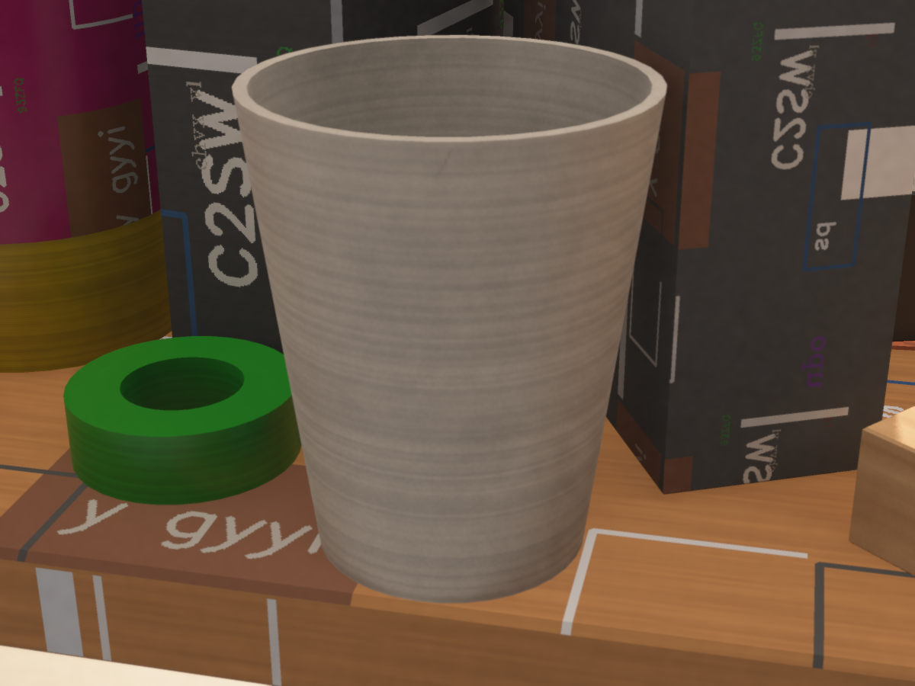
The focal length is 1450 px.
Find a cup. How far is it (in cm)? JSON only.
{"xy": [450, 291], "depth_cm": 27.8}
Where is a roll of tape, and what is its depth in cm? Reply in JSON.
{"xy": [181, 440], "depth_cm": 35.0}
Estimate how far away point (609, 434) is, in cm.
39.0
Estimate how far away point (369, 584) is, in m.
0.323
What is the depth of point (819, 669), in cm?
30.0
